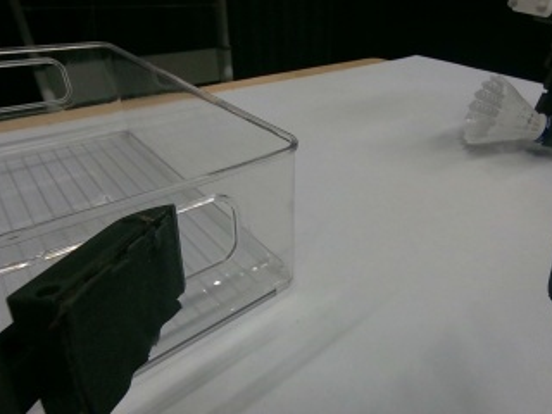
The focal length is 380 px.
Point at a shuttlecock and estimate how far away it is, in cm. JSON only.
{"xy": [502, 118], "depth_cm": 32.7}
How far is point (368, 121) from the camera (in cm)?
40.0
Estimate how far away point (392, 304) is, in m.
0.189
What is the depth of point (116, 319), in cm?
6.4
